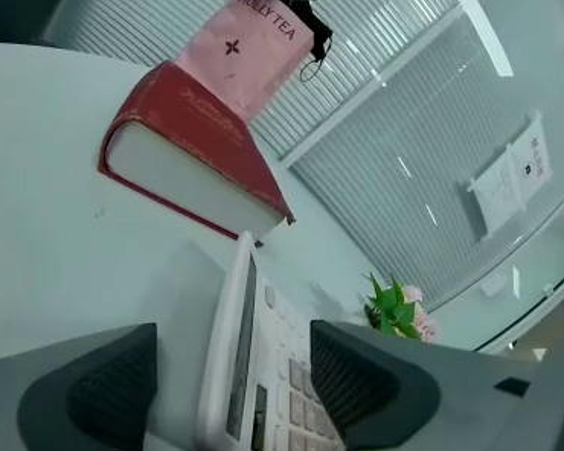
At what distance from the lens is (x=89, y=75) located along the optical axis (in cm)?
17.6

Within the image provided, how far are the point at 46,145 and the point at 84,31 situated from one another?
932 millimetres

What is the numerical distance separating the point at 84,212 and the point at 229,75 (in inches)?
17.34

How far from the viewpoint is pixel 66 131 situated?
0.386 feet

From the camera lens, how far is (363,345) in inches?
2.71

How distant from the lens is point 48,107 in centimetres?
11.0

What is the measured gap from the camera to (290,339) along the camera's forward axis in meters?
0.143

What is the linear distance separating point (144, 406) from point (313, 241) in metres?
0.400

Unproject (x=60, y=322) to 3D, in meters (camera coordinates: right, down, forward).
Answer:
(-0.091, 0.044, 0.066)

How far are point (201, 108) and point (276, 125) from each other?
0.511 m

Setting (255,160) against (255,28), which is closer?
(255,160)

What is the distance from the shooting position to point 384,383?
0.054 meters

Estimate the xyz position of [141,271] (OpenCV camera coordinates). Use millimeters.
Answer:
(-82, 29, 118)

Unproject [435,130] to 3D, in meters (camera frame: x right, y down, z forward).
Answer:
(0.559, -0.328, 0.742)

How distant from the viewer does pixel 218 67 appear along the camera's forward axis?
411 millimetres

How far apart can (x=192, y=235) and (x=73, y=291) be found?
10.4cm

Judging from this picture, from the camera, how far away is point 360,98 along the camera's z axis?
2.204ft

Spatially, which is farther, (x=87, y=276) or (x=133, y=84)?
(x=133, y=84)

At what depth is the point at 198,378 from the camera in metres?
0.108

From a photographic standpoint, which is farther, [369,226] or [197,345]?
[369,226]

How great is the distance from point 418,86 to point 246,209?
818 millimetres

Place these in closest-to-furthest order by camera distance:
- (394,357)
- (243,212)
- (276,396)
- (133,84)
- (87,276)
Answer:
(394,357) → (87,276) → (276,396) → (243,212) → (133,84)

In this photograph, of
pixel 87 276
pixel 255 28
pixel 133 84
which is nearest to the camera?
pixel 87 276
